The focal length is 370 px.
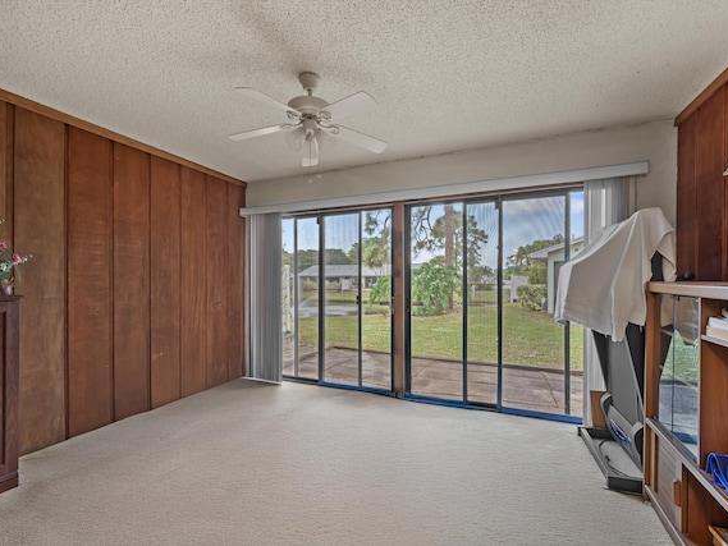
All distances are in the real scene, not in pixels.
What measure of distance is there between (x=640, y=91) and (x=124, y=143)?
4.14m

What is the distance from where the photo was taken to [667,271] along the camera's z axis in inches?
88.7

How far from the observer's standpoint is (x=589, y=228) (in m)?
3.20

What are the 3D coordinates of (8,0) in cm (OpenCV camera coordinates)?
(-163, -125, 171)

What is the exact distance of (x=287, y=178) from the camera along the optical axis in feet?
15.4

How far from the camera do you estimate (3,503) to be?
2.17 metres

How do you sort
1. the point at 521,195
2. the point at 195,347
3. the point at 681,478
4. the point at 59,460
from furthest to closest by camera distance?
the point at 195,347, the point at 521,195, the point at 59,460, the point at 681,478

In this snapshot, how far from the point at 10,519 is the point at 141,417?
57.4 inches

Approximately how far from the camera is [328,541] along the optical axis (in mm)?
1879

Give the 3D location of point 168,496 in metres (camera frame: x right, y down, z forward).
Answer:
(-1.17, 1.34, 2.24)

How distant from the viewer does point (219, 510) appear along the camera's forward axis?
212 cm

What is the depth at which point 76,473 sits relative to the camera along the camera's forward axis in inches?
98.0

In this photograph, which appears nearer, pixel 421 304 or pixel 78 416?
pixel 78 416

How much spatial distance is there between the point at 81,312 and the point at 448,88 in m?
3.36

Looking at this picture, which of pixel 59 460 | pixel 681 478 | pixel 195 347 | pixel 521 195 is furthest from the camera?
pixel 195 347

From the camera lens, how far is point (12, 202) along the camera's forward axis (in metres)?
2.67

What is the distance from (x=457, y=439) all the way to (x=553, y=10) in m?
2.89

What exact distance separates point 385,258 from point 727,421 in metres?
3.06

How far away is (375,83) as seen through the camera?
245 centimetres

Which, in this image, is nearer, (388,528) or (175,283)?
(388,528)

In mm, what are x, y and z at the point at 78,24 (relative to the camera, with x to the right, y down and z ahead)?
(-1442, -1255, 1891)

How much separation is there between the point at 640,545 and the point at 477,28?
8.94ft

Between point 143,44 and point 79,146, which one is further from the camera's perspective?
point 79,146
